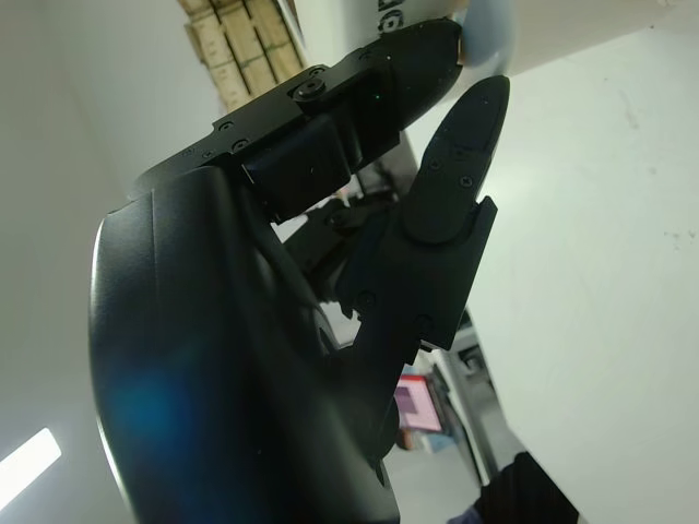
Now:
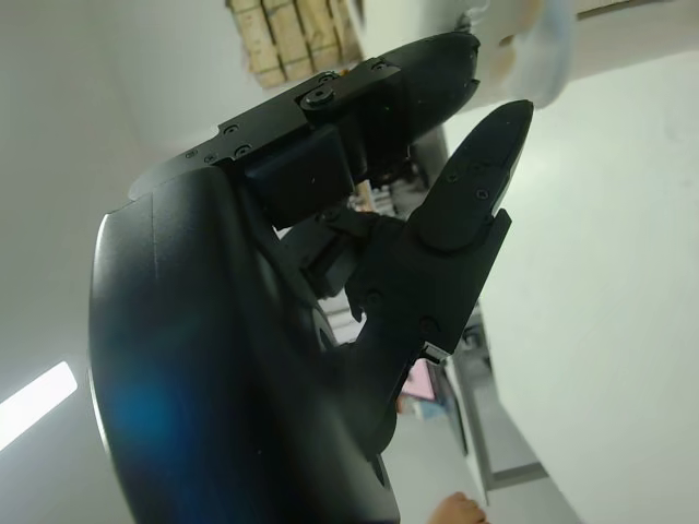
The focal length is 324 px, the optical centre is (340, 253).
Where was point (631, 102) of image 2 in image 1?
[590, 92]
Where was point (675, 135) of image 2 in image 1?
[639, 117]
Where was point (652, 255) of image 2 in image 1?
[637, 244]
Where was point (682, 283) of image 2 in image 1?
[672, 268]
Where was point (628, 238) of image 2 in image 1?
[610, 230]
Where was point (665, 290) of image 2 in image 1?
[657, 279]
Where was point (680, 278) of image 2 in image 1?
[670, 263]
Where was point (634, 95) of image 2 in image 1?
[591, 85]
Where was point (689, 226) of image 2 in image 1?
[670, 207]
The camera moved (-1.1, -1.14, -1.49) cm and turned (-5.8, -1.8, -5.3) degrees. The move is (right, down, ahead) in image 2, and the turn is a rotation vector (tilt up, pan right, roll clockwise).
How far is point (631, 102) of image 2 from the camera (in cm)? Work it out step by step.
Same point in image 1: (590, 92)
Lens distortion: small
With the camera's turn undone = (590, 92) rotated by (5.8, 1.8, 5.3) degrees = (638, 71)
Disparity in y = 71 − 102 = -31 px
Pixels from centre = 71 − 253 = -182 px
Depth = (focal length × move down − pixels from centre × move ahead) ÷ disparity = (324 × (-1.14) − (-182) × (-1.49)) ÷ (-31) = (-369.36 − 271.18) ÷ (-31) = -640.54 ÷ (-31) = 20.7 cm
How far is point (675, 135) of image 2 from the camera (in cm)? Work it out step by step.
Same point in image 1: (639, 117)
Lens distortion: too large to triangulate
Estimated depth ≈ 19.0 cm
